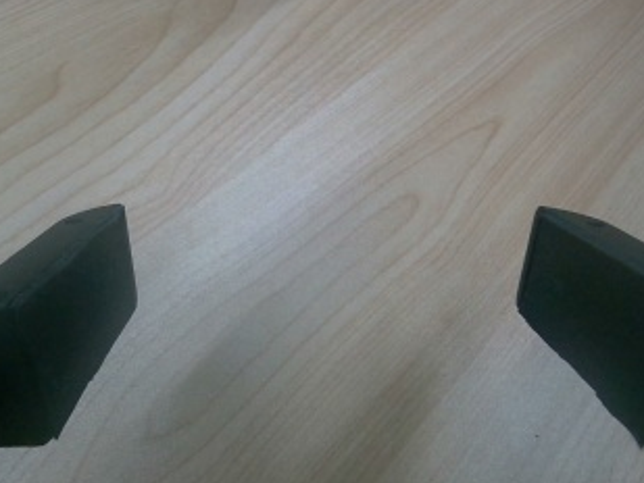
Operator: Estimate the camera's range to the surface at <65, 159>. (Unit: cm) Number only.
Robot: 14.6
Operator: Please verify whether the lens is less than 24 cm from the surface at <620, 429>.
Robot: yes
Operator: Along the viewing direction, how far away is the surface at <499, 334>? (Unit: cm) Number only.
Robot: 12.9
Operator: depth of the surface at <426, 413>
(Unit: cm) Number only.
Robot: 11.7
Operator: How much distance separates the camera from the surface at <32, 111>? (Unit: cm) Number only.
Robot: 15.5
